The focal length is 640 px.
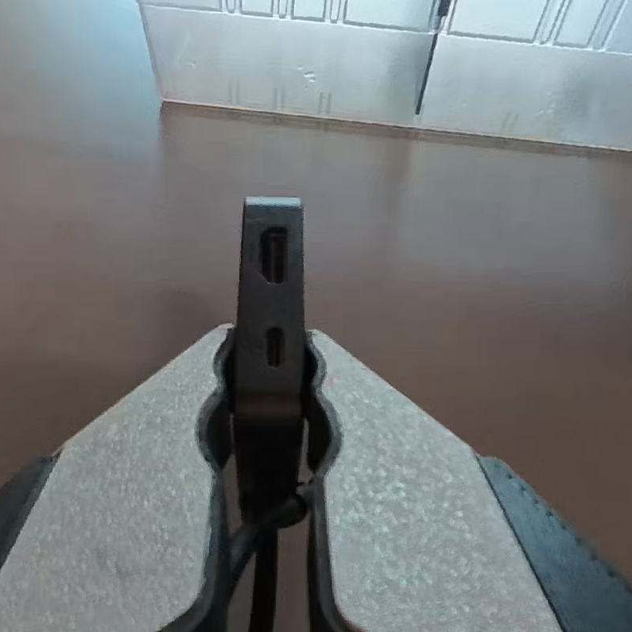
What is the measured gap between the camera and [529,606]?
0.232ft

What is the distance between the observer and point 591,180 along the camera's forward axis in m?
0.335

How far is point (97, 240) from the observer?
27.6 cm

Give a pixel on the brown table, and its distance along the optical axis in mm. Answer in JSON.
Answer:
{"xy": [3, 259], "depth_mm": 264}

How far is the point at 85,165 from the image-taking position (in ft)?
1.012

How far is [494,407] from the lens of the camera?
238 millimetres

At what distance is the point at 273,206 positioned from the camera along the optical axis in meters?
0.140

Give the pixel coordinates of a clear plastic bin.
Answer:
[441, 19]

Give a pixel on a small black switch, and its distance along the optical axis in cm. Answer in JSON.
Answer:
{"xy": [271, 267], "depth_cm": 13.1}

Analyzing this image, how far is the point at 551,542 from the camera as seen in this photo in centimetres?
8.0

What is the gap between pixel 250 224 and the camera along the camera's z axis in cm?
13.7
